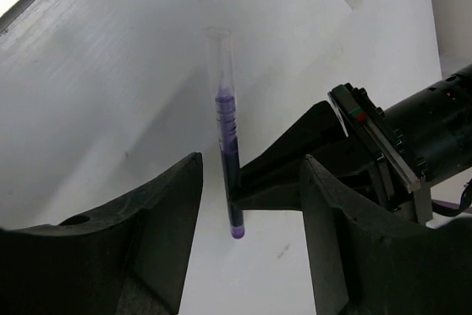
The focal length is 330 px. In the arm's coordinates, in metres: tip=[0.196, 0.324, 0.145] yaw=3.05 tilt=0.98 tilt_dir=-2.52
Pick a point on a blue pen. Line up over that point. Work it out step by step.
Blue pen: pixel (218, 37)
Where the gripper would land: (114, 108)
Gap right in the image ≈ 0.097 m
Gap up in the image ≈ 0.044 m
Image right, in the arm's axes = (cos(yaw), sin(yaw)) = (cos(3.05), sin(3.05)) = (-0.996, 0.091)
Image up, in the arm's axes = (-sin(yaw), cos(yaw)) = (-0.091, -0.996)
Move = gap right * image right + gap up * image up = 0.097 * (-0.996, 0.091) + 0.044 * (-0.091, -0.996) = (-0.101, -0.035) m
Target = tip + move = (0.196, 0.324) + (-0.101, -0.035) = (0.095, 0.289) m
Distance to move = sqrt((-0.101)^2 + (-0.035)^2) = 0.107 m
Already lined up (within 0.02 m)? 0.107 >= 0.02, so no
